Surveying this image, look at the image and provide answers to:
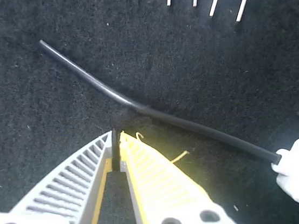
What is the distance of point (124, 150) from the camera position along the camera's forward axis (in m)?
0.110

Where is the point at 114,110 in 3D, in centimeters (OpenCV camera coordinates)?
(-1.8, -0.1, 12.6)

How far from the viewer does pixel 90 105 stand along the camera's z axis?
12.5cm

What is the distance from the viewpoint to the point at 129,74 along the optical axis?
125 millimetres

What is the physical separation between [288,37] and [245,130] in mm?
51

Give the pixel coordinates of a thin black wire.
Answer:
[115, 152]

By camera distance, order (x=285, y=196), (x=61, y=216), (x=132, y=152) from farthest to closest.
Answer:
(x=285, y=196) > (x=132, y=152) > (x=61, y=216)

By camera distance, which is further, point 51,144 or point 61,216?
point 51,144

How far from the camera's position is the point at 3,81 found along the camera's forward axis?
0.124 m

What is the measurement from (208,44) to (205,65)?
0.42 inches

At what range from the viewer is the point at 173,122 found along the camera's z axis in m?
0.125

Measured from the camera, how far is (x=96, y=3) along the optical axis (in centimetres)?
12.2

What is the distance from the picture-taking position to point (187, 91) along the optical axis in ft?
0.412

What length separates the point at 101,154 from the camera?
0.105 meters

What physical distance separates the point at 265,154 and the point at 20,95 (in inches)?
5.00

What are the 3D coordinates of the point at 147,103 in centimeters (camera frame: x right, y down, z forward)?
(-0.1, -0.4, 12.6)

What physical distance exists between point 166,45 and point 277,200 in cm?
9.6

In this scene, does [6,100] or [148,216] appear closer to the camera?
[148,216]
